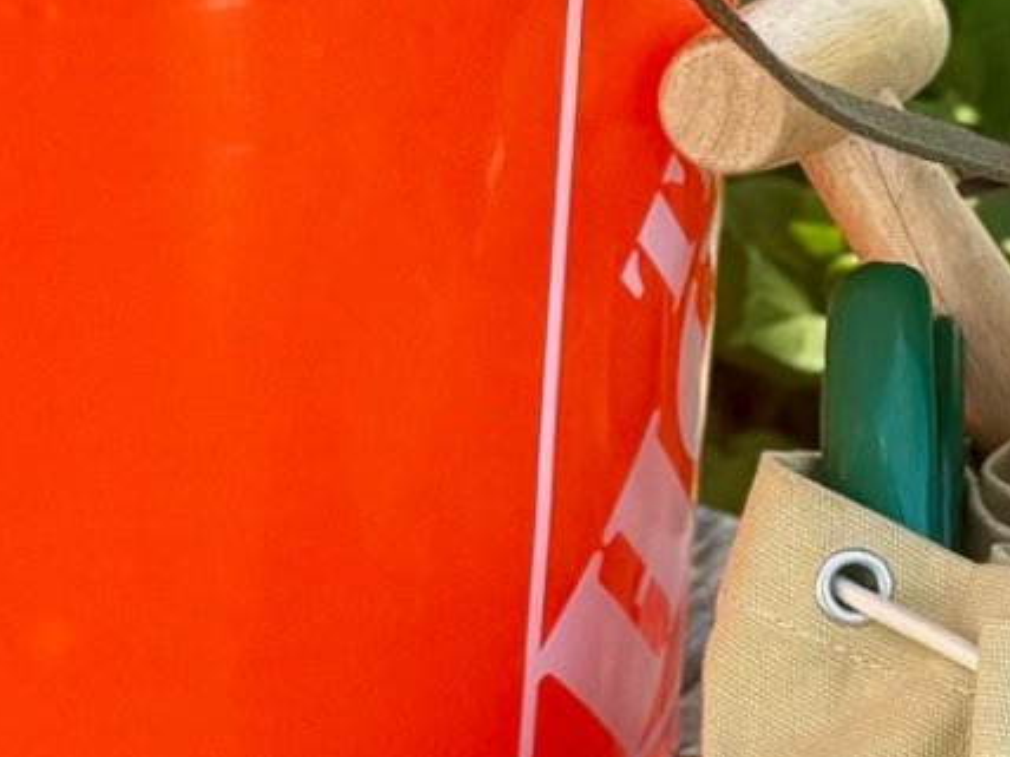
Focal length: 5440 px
grip width for the green handled tool located at x=895, y=399	0.025m
